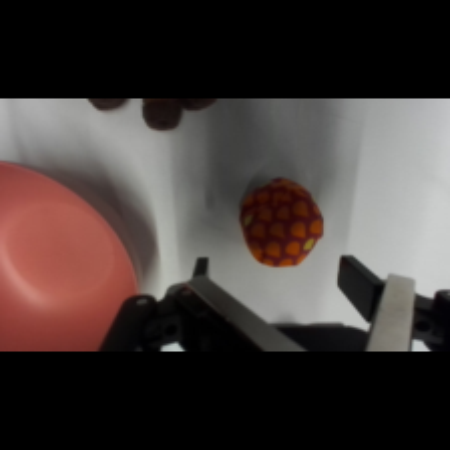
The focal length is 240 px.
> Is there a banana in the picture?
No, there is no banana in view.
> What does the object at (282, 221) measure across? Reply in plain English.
5.2 cm wide.
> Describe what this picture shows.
A gripper is held above a white surface with a roundish orange and dark red patterned object, a pinkish-red bowl-like item, and a few dark brown round things near the top edge.
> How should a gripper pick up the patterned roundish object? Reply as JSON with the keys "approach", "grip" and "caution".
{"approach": "come down from above with the jaws open on either side of it", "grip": "close gently around its middle", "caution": "it may roll if it is pushed off centre"}
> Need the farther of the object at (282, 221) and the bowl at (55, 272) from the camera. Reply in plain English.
The more distant is the bowl.
